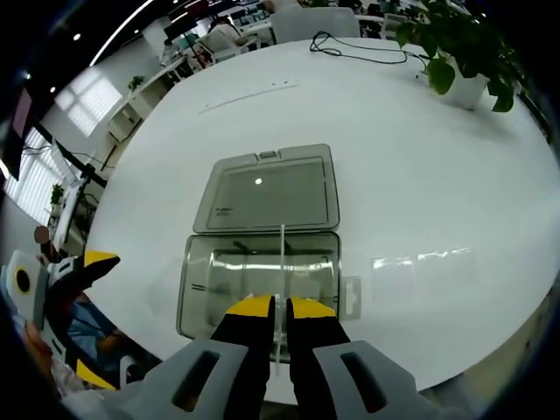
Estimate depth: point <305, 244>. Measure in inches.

Around 7.2 inches.

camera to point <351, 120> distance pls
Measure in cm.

Point <351, 120> sits about 26.5 centimetres away.

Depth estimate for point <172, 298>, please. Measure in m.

Point <172, 298> sits about 0.213 metres away.

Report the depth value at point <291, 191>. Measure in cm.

Its depth is about 20.5 centimetres.

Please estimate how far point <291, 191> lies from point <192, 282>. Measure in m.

roughly 0.152 metres

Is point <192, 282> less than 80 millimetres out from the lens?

no

